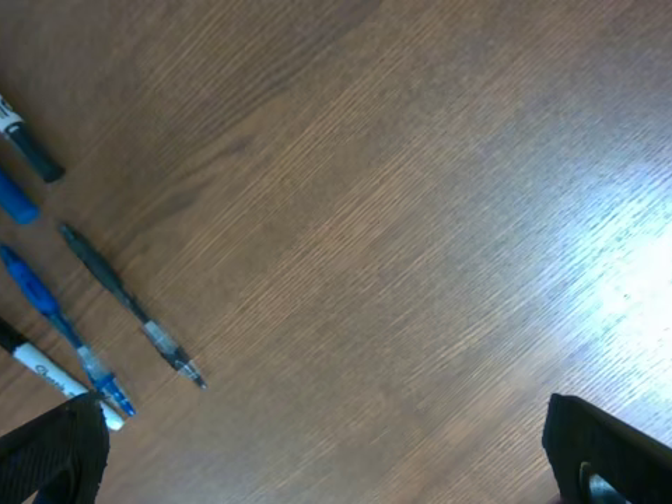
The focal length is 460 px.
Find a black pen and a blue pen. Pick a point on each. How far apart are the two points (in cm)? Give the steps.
Black pen: at (168, 347), depth ≈ 30.6 cm
Blue pen: at (44, 301), depth ≈ 30.1 cm
Difference in the image plane ≈ 8.8 cm
Depth difference = 30.6 - 30.1 = 0.5 cm
Distance = √(difference in the image plane² + depth difference²) = √(8.8² + 0.5²) = 8.8 cm
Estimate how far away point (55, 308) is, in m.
0.30
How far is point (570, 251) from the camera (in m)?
0.28
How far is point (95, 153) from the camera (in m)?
0.29
